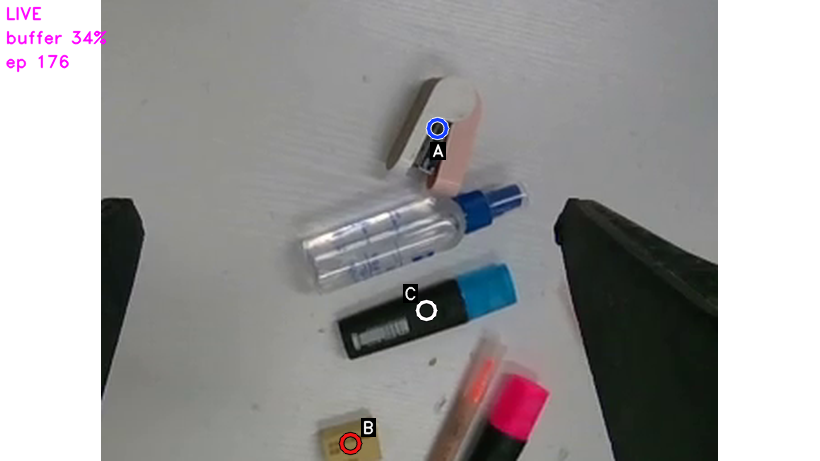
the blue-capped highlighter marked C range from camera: 40.5 centimetres
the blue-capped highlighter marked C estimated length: 10.5 centimetres
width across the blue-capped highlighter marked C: 2.8 centimetres
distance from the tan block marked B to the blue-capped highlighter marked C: 8.8 centimetres
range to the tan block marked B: 40.3 centimetres
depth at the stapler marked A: 39.5 centimetres
